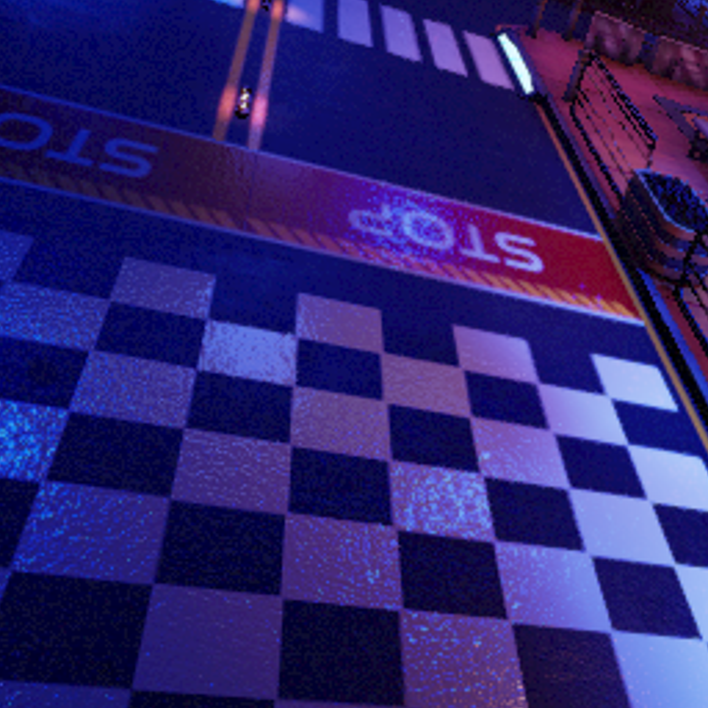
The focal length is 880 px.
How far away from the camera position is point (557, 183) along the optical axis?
1575cm

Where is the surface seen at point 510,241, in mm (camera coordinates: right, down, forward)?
(2362, -1584, 13145)

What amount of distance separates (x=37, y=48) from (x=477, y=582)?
1111 cm

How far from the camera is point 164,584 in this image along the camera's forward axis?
6.53 metres

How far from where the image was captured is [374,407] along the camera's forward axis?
892cm

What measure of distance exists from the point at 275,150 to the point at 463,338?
4.82 m

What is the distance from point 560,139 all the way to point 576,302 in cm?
695

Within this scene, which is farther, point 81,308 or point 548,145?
point 548,145

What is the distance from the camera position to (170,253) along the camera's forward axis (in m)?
10.5

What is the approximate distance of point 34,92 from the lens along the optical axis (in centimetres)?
1324

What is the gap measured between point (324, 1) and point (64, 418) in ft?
53.0

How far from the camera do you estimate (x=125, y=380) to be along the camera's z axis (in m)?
8.45

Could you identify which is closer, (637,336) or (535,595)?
(535,595)

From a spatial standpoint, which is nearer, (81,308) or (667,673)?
(667,673)

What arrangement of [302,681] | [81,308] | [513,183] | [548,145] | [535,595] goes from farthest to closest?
1. [548,145]
2. [513,183]
3. [81,308]
4. [535,595]
5. [302,681]

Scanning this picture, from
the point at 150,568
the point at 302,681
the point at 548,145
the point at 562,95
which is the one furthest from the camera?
the point at 562,95

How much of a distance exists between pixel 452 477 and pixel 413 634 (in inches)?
79.7

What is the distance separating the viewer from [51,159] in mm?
11738

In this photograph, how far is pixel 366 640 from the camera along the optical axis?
642 cm

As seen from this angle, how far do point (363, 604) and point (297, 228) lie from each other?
6.20m

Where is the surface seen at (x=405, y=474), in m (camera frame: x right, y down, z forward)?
(0.50, 1.14, 8.15)

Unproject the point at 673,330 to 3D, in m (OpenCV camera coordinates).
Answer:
(4.34, -0.30, 11.59)

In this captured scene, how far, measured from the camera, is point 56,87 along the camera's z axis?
1359cm
